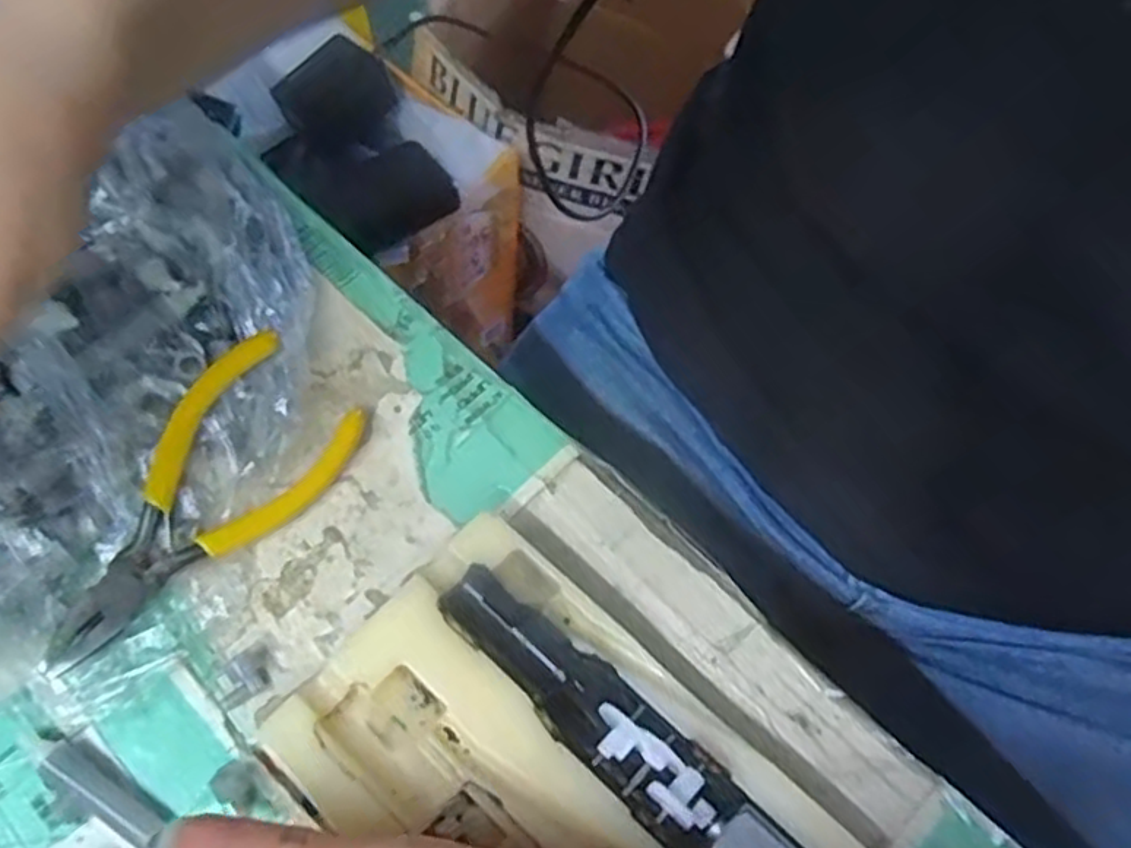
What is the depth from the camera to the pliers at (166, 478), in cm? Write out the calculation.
Opposite edges: (45, 668), (367, 413)
True size parallel to the image plane ≈ 12.3 cm
Size in the image = √((367 - 45)² + (668 - 413)²) = 411 px
Focal length ≈ 850 px
Distance from the camera = focal length × true size / size in the image = 850 × 12.3 / 411 = 25.4 cm
